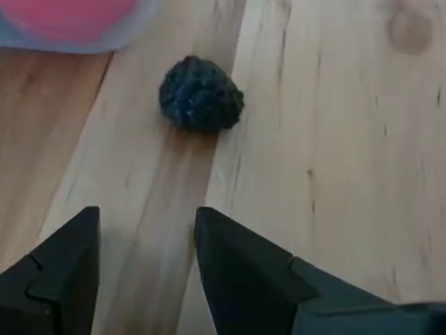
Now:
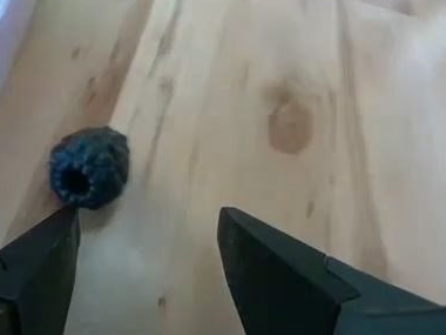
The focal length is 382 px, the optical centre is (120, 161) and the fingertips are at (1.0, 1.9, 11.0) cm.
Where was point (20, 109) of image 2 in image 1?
[161, 31]
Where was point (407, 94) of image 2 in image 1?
out of view
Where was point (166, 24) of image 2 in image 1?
out of view
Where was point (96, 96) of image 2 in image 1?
[223, 18]
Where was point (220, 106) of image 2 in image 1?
[337, 18]
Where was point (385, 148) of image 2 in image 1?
out of view
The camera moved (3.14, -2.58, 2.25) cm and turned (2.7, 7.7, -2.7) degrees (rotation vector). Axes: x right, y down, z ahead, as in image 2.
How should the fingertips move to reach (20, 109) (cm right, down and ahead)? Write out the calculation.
In image 1: (161, 31)
Lens distortion: small
Without the rotation = (161, 31) rotated by (-2.7, -7.7, 2.7) degrees = (115, 52)
Parallax in x = 115 - 20 = 95 px
Pixels from centre = 115 - 120 = -5 px
Depth = (focal length * move right - pixels from centre * move ahead) / parallax = (382 * 3.14 - (-5) * 2.25) / 95 = (1199.48 - (-11.25)) / 95 = 1210.73 / 95 = 12.7 cm
Right of the camera = (x - centre x) * depth / focal length = (20 - 120) * 12.7 / 382 = -3.3 cm
Down from the camera = (y - centre y) * depth / focal length = (109 - 161) * 12.7 / 382 = -1.7 cm
Offset = (right, down, depth) - fingertips = (-3.3, -1.7, 12.7) - (1.0, 1.9, 11.0) = (-4.3, -3.6, 1.7) cm
Between the fingers? no
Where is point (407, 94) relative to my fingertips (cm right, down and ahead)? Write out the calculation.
In image 1: out of view, so can't triangulate
Estimated depth ~ 16.6 cm
Right of the camera ~ 12.7 cm
Down from the camera ~ -3.0 cm
Offset = (right, down, depth) - fingertips = (12.7, -3.0, 16.6) - (1.0, 1.9, 11.0) = (11.7, -4.9, 5.6) cm
Between the fingers? no
